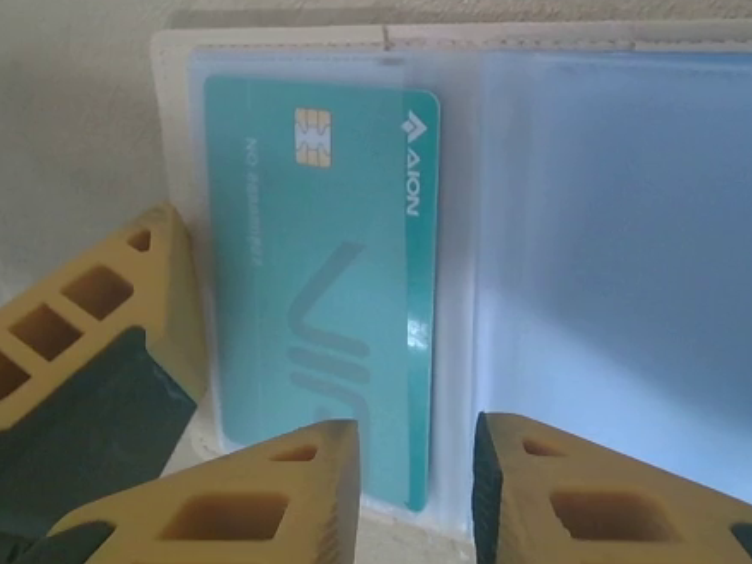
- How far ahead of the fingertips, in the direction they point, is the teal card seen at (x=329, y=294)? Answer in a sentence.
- Moving straight along its axis, the tool tip reaches the level of the teal card seen at (x=329, y=294) after 5 centimeters.
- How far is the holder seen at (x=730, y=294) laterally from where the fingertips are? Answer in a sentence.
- With respect to the gripper tips, the lateral displacement of the holder seen at (x=730, y=294) is 5 centimeters to the right.
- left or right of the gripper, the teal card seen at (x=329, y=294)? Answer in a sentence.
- The teal card seen at (x=329, y=294) is positioned to the gripper's left.
